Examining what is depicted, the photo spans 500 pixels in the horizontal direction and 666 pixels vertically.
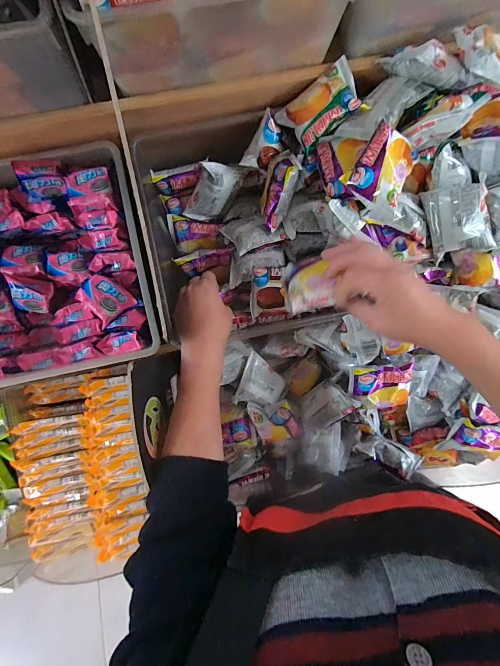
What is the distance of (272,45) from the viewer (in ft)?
1.222

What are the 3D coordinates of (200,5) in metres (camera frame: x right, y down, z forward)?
(-0.049, -0.324, 0.315)

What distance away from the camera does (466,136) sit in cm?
40.7

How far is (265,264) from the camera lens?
0.481 metres

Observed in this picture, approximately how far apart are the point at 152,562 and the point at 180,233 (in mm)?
433

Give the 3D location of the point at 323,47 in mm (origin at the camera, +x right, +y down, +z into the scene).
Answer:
(91, -354, 395)

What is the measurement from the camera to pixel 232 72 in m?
0.393

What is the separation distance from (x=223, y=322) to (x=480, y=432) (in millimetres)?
402

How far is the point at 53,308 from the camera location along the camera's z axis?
48.3 cm

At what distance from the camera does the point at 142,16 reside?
1.018ft

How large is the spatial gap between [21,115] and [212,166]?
0.244 meters

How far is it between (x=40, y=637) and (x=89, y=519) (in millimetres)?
1396

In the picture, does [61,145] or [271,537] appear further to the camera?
[61,145]

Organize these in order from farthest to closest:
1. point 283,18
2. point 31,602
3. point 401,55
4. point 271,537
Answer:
point 31,602, point 401,55, point 283,18, point 271,537

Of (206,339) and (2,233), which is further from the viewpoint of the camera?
(2,233)

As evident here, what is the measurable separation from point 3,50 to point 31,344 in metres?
0.362

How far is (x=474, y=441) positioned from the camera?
471mm

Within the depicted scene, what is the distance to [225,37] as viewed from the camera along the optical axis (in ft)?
1.135

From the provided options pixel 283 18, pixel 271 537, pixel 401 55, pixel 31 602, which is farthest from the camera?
pixel 31 602

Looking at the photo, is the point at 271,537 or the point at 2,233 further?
the point at 2,233

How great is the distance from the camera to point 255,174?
50.7 centimetres

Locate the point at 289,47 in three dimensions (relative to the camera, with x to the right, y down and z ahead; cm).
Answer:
(4.8, -34.2, 38.1)

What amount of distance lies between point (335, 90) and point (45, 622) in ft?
6.661
